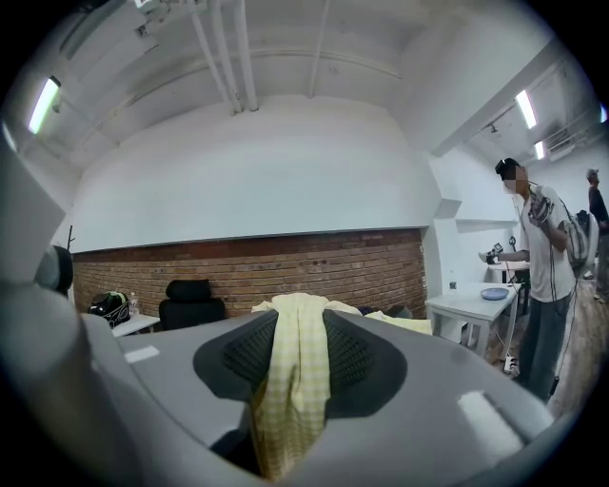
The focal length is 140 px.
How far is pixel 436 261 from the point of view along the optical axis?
1.111 metres

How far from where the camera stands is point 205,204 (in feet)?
3.303

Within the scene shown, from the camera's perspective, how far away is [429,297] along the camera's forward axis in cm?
114.6

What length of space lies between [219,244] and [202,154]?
35.01 inches

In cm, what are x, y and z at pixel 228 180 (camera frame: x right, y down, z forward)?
(-62.8, -50.3, 105.2)

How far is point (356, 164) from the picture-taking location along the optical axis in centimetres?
118.9

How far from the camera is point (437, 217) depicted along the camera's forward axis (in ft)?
3.713

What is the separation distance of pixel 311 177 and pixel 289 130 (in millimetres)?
576

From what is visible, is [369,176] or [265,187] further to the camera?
[369,176]

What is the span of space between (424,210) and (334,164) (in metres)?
1.032

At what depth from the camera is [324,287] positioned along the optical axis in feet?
3.690

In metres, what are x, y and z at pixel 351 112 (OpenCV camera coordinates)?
(0.547, -1.516, 1.314)

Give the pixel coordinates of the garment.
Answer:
[291,380]

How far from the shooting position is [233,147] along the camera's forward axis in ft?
3.607

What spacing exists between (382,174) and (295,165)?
0.818 m

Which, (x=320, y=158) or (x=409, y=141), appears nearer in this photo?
(x=320, y=158)

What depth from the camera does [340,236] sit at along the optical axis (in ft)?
3.927

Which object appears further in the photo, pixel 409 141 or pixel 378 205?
pixel 409 141
